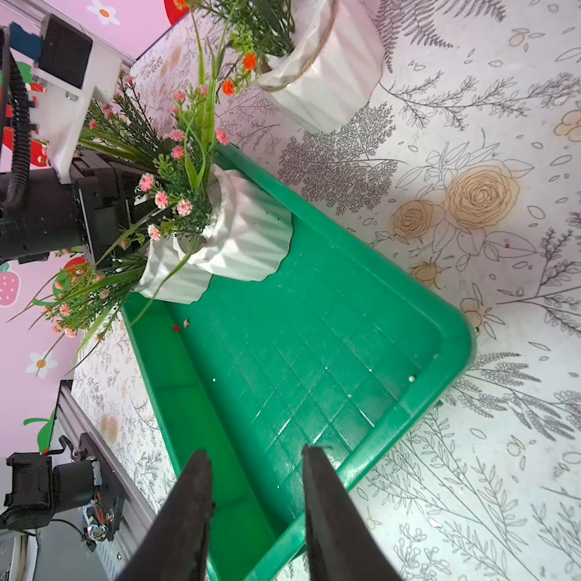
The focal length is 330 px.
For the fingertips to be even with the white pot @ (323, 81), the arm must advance 223 millimetres.
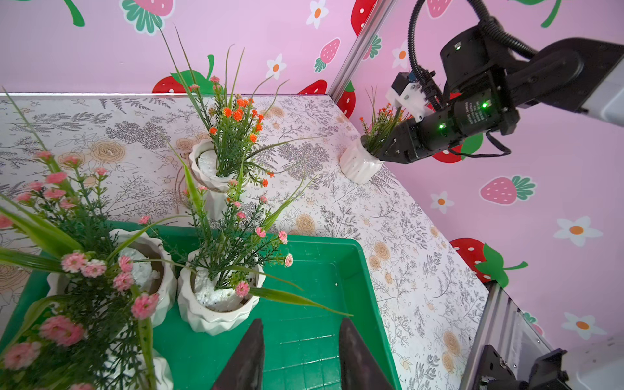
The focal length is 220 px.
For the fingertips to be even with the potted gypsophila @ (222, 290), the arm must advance 106 millimetres.
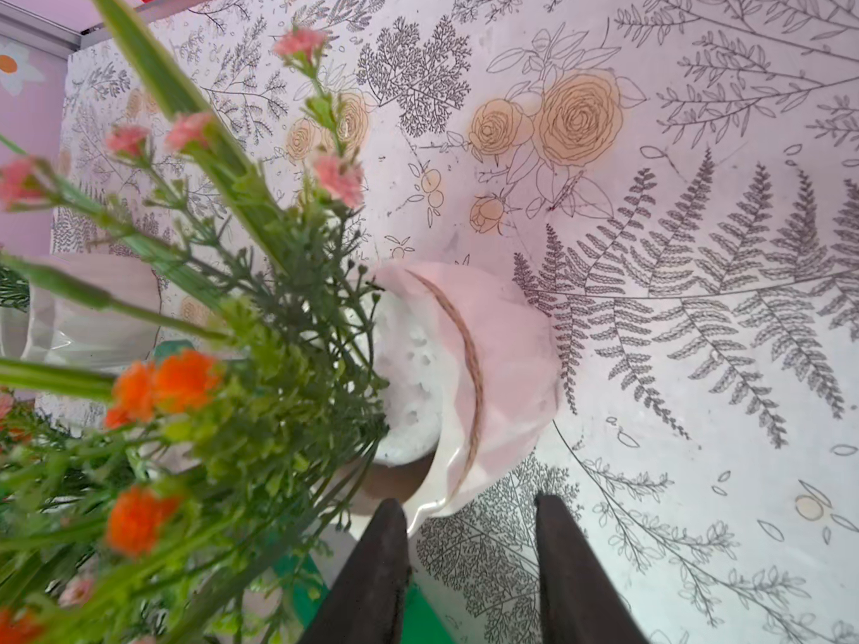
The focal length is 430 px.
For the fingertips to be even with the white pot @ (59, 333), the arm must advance 204 millimetres.
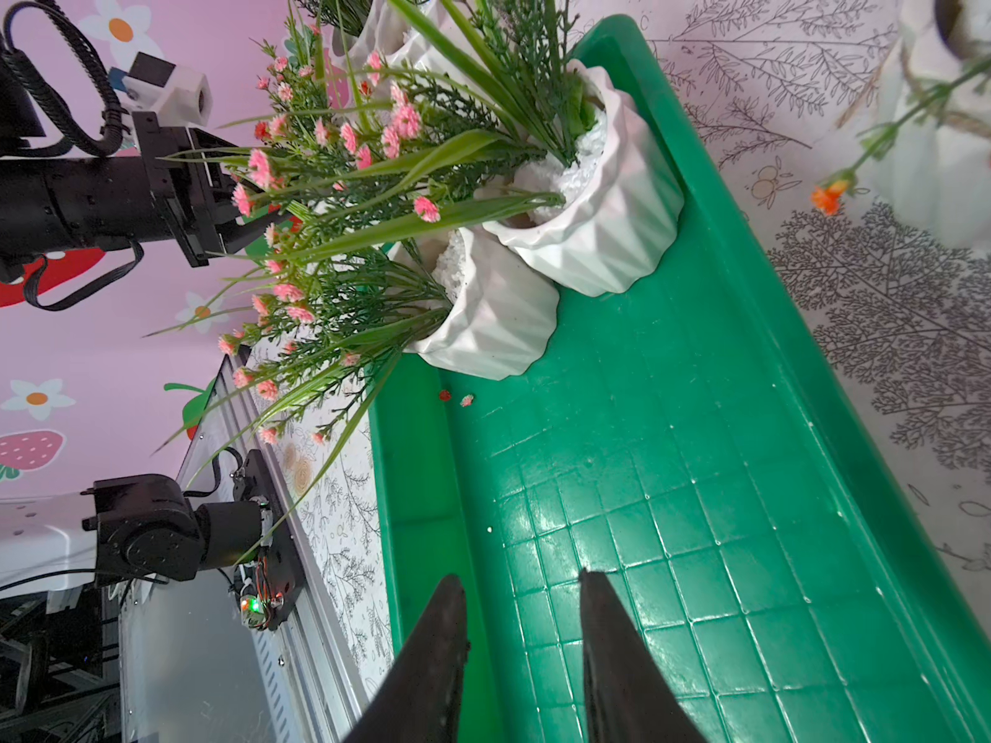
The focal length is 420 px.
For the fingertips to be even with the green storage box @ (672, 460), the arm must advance 113 millimetres.
